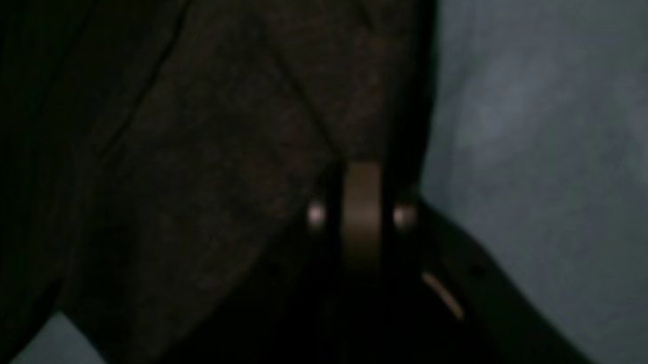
Input: Distance, pixel (492, 183) to pixel (572, 145) in centimetres?
Output: 2.4
Input: Pixel (564, 98) — depth in centimetres?
Output: 12.5
Input: Say the depth of pixel (492, 183). In centimetres, please.
Output: 13.5
Input: Tell me the distance between the camera and pixel (590, 164). In centimetres, please.
Output: 11.8
Input: Find the distance between pixel (572, 145) and the camera. In centimetres, please.
Output: 12.2
